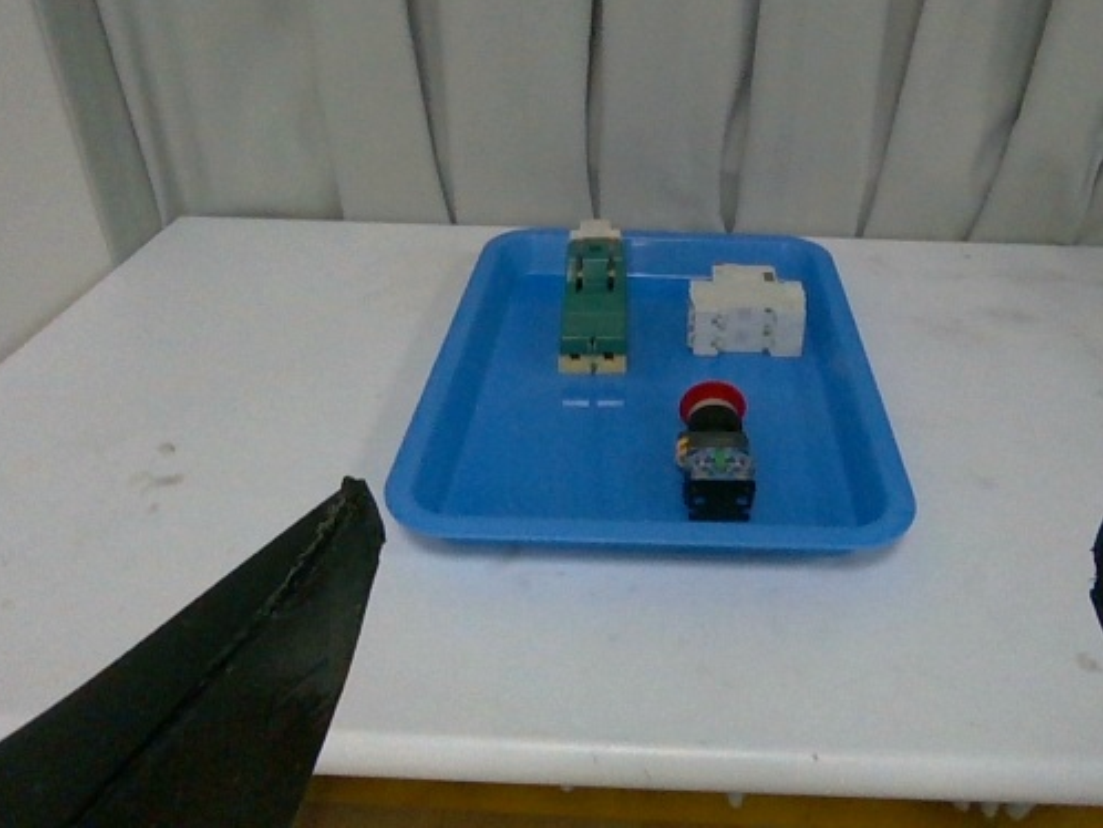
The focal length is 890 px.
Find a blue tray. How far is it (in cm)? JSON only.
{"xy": [523, 452], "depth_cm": 51.0}
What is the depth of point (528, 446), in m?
0.514
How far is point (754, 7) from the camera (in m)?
0.645
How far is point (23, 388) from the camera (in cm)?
56.4
